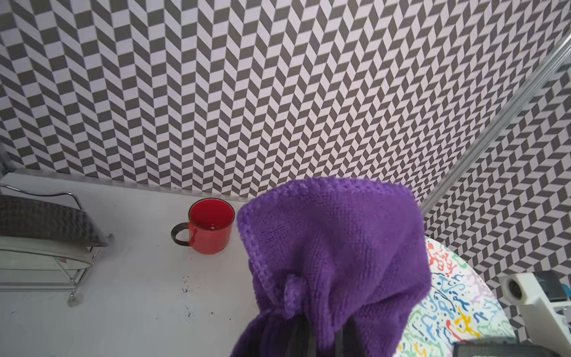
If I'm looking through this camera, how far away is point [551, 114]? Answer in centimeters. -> Point [551, 114] sits about 51.5 centimeters away.
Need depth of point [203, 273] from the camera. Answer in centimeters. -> It's roughly 47.0 centimeters from the lens.
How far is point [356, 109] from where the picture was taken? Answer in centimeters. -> 55.4 centimeters or so.
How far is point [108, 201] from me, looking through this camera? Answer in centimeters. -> Maybe 52.5 centimeters.
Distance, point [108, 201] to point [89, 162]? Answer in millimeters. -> Estimated: 98 millimeters.
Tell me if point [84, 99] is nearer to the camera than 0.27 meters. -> no
